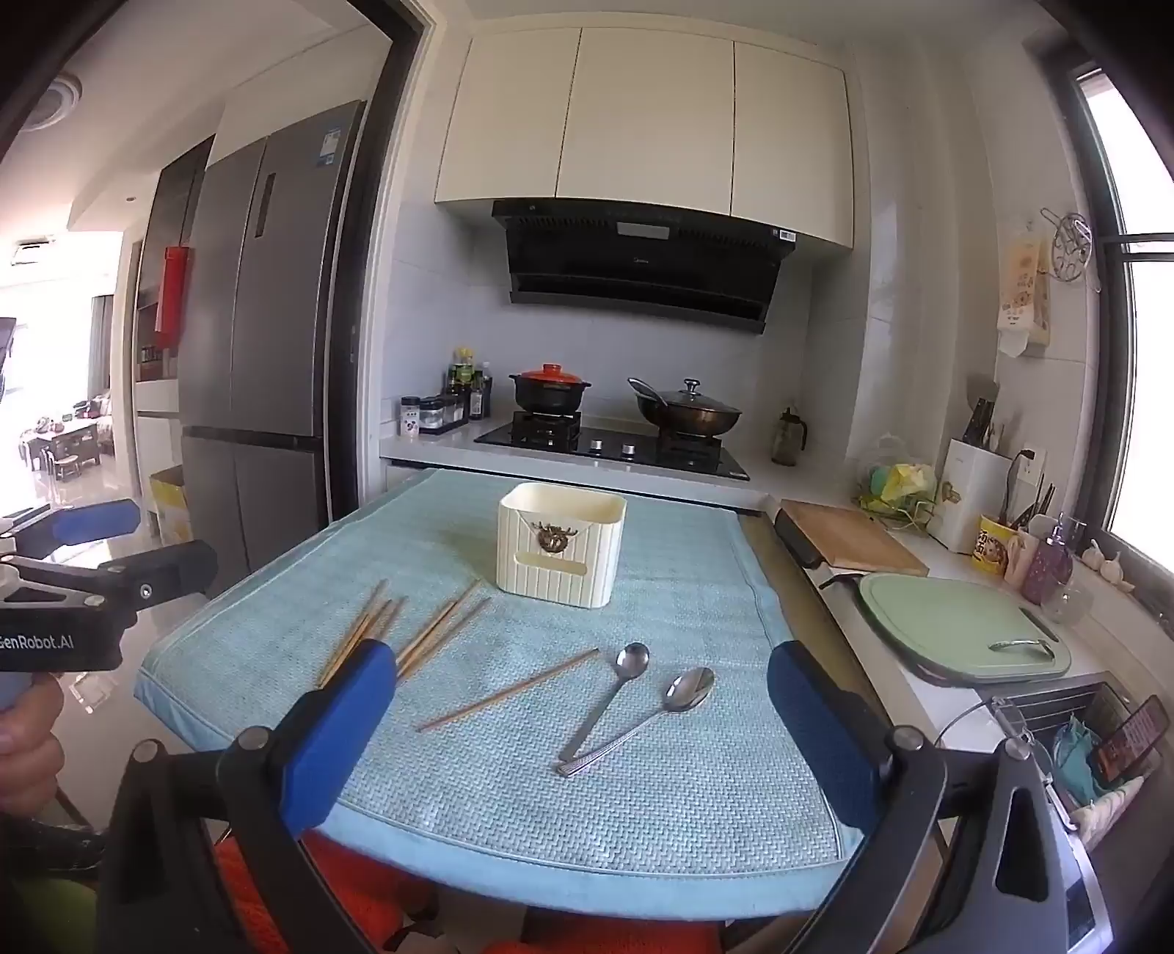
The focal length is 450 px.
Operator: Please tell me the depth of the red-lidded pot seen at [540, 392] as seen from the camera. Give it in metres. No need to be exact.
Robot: Approximately 1.30 metres.
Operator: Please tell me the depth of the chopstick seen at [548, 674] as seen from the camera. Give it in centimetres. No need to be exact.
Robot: I'd estimate 47 centimetres.
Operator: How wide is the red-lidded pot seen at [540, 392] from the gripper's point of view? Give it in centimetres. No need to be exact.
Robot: Somewhere near 21 centimetres.
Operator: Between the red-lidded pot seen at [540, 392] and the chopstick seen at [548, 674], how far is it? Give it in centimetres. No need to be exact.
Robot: It comes to 98 centimetres.
